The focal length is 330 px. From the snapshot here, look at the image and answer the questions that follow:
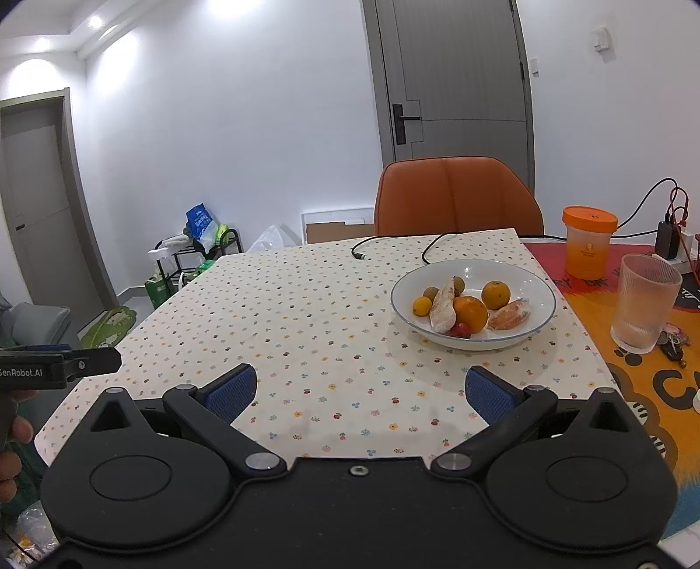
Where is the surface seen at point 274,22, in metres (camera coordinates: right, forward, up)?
(-0.504, 1.414, 1.592)

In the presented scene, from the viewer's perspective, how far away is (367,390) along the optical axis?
315 millimetres

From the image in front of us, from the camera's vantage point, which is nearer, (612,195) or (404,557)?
(404,557)

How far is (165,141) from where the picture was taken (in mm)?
1834

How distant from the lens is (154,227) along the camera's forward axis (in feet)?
7.056

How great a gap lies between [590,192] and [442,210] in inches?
30.51

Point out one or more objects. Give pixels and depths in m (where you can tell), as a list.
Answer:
- white bowl [533,280]: 0.400 m
- ribbed glass [643,301]
- dotted tablecloth [306,315]: 0.463 m
- black cable [359,256]
- orange chair [457,197]: 0.837 m
- peeled segment [442,306]: 0.376 m

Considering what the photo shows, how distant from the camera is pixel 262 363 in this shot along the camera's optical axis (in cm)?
37.4

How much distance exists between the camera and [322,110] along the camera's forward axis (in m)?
1.662

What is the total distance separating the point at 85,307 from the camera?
2056mm

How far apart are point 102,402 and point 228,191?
84.96 inches

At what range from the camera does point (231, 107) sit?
1.699 meters

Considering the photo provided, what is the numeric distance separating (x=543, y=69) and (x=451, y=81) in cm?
52.3

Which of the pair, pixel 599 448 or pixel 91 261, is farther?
pixel 91 261

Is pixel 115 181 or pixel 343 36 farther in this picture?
pixel 115 181

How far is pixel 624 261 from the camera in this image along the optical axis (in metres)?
0.294

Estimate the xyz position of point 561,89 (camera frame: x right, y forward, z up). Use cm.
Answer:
(91.1, 105.4, 90.5)

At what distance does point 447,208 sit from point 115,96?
2.645 meters
